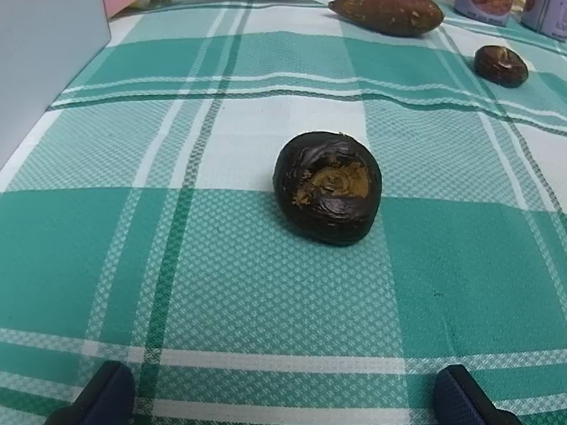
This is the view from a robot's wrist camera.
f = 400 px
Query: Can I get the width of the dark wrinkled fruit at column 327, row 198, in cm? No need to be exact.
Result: 4
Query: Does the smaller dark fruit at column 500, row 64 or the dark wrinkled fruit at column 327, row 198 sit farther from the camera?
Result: smaller dark fruit
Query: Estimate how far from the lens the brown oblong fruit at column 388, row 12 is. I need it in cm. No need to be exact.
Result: 26
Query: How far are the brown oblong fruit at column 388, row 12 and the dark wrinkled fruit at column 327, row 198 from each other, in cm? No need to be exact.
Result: 22
